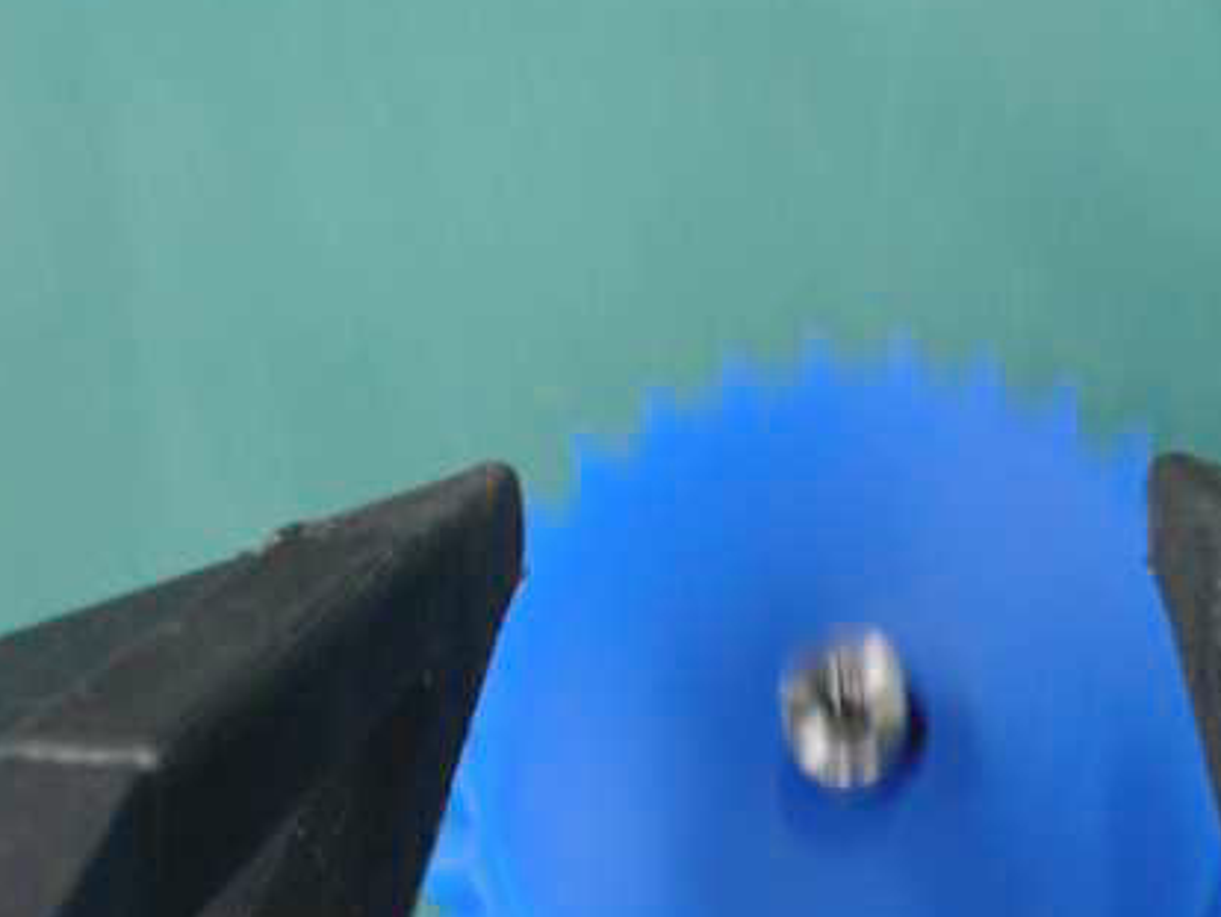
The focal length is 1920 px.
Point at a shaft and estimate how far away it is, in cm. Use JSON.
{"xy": [844, 706], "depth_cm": 16.3}
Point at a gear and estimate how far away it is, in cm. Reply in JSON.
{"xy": [662, 856], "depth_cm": 16.2}
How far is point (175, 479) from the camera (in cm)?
23.0
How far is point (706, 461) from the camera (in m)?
0.173
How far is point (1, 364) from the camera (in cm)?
23.7
